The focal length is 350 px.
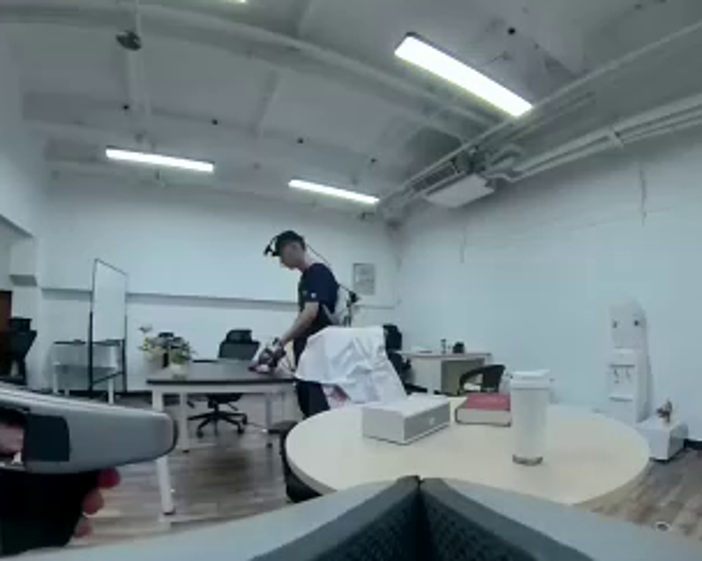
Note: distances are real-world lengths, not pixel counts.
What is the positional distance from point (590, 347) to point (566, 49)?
117.58 inches

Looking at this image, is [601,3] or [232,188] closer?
[601,3]

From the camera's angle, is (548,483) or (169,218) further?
(169,218)

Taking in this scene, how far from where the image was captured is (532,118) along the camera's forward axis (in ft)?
10.790

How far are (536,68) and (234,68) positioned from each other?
3025 millimetres

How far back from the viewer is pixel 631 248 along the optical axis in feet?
8.634

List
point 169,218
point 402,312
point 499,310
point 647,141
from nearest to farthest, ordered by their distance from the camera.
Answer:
point 647,141, point 499,310, point 169,218, point 402,312

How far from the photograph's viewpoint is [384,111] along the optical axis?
3.859 m

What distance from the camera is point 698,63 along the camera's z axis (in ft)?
6.199

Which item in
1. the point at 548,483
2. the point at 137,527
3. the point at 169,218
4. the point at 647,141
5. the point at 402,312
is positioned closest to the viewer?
the point at 548,483

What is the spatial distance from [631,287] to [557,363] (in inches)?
44.95

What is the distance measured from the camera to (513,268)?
157.04 inches

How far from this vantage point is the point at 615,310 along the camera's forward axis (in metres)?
2.569

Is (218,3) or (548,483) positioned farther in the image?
(218,3)

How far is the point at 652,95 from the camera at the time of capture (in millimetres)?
2330

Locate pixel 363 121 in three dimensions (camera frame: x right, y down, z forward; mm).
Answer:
(110, -1917, 4058)

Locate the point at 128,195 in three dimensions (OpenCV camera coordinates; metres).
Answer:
(-3.262, -1.250, 4.806)

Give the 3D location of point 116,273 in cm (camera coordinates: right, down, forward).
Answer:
(-307.9, -12.2, 432.3)

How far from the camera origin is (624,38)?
2293mm

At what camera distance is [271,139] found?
451.7 cm

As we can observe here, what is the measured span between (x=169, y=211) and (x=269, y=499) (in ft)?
14.403

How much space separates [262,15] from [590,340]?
4.296m

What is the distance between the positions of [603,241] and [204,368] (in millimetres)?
3703
